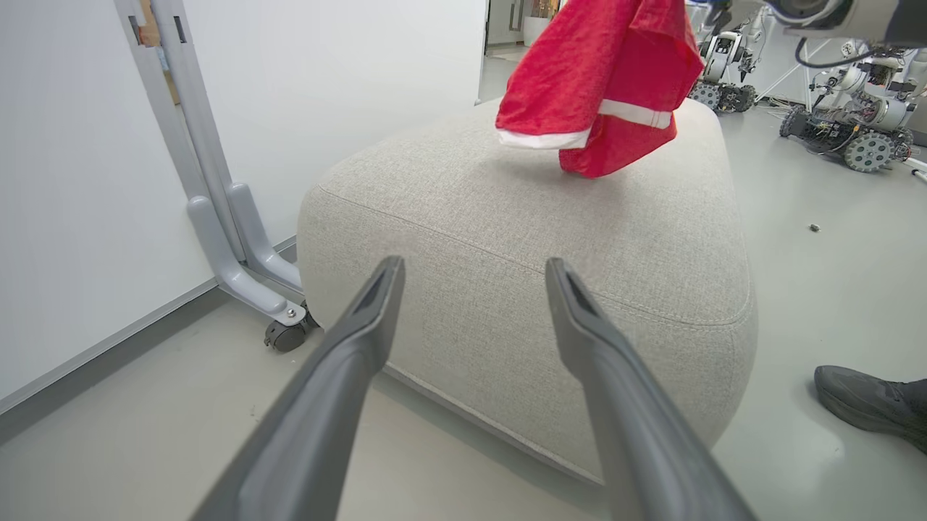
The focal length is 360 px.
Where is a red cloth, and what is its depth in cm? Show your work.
Location: (606, 73)
Edges: (531, 47), (677, 107)
Apparent size = sqrt((677 - 531)^2 + (107 - 47)^2) = 158 px
Physical size ≈ 15.3 cm
Distance from the camera = focal length * physical size / apparent size = 360 * 15.3 / 158 = 34.9 cm
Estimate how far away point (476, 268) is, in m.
0.353
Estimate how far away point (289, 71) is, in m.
0.648
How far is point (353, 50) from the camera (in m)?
0.762
